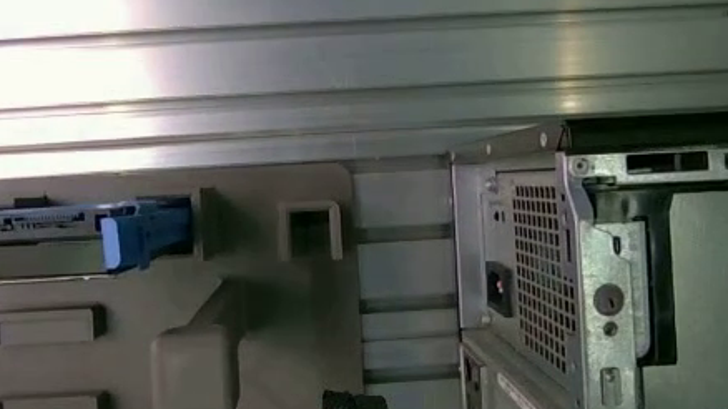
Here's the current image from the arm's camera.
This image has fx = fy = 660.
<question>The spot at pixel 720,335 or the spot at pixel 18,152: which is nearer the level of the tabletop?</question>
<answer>It's the spot at pixel 18,152.</answer>
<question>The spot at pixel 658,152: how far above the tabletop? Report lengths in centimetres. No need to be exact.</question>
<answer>Its height is 17 cm.</answer>
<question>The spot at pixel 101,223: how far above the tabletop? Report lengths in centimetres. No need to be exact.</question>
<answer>It's 16 cm up.</answer>
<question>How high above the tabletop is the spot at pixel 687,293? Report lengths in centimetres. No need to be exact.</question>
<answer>Its height is 16 cm.</answer>
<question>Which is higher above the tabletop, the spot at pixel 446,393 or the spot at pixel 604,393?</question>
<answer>The spot at pixel 604,393 is higher.</answer>
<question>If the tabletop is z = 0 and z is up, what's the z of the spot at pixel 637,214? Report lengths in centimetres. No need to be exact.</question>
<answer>Its height is 17 cm.</answer>
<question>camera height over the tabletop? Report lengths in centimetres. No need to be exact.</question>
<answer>It's 37 cm up.</answer>
